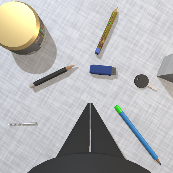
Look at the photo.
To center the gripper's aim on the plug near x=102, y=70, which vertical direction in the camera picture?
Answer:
up
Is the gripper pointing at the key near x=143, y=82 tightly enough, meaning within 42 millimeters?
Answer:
nope
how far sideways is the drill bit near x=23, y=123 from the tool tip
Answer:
131 millimeters left
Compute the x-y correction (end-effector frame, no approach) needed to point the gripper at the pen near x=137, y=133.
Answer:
89 millimeters right / 69 millimeters down
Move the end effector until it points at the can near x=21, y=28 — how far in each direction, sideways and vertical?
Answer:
116 millimeters left / 112 millimeters up
